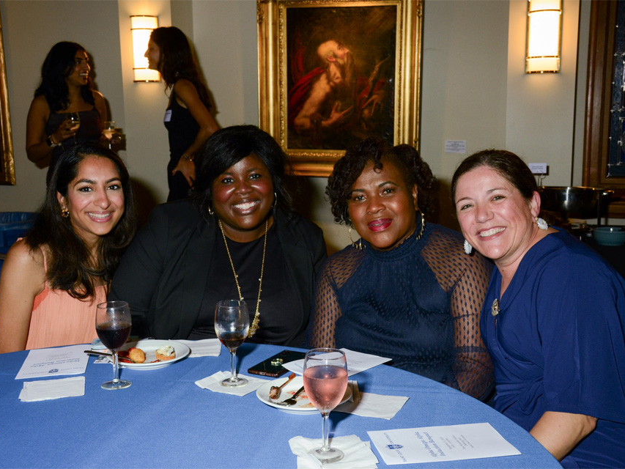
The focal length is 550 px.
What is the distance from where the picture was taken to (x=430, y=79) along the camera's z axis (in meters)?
5.40

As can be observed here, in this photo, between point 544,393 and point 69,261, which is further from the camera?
point 69,261

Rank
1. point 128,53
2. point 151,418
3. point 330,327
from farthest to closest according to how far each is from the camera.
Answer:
point 128,53, point 330,327, point 151,418

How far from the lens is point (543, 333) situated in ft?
4.80

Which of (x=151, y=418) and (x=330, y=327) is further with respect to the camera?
(x=330, y=327)

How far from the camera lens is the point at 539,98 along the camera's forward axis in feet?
16.5

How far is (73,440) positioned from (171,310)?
1117 millimetres

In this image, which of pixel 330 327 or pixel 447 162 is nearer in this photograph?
pixel 330 327

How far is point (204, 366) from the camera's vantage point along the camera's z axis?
1.61 meters

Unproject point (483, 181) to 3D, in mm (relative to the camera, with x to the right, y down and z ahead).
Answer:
(521, -161, 1675)

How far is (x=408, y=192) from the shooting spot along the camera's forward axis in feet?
7.15

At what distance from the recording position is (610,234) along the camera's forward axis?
325cm

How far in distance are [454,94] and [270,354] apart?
169 inches

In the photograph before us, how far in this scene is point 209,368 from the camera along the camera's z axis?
158 cm

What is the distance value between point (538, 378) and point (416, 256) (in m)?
0.70

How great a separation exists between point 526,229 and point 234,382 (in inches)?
37.6

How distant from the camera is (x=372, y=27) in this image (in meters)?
5.36

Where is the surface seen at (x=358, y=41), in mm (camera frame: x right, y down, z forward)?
(452, -1888, 5408)

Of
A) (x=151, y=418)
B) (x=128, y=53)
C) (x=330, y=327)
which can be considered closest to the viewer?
(x=151, y=418)

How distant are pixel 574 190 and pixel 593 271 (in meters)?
2.57

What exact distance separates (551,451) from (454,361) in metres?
0.57

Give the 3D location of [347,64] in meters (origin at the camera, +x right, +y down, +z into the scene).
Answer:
(0.35, -1.69, 5.48)

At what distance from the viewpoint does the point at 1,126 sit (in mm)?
5859
